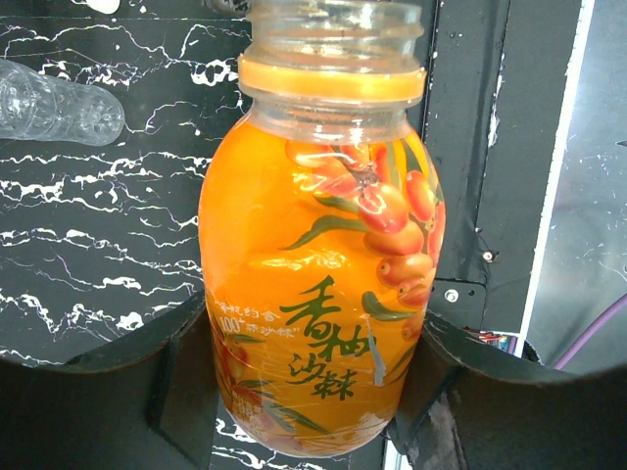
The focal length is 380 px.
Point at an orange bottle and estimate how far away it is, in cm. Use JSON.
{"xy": [320, 217], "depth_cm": 7.6}
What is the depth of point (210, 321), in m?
0.11
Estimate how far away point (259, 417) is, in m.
0.10
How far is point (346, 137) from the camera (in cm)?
7.4
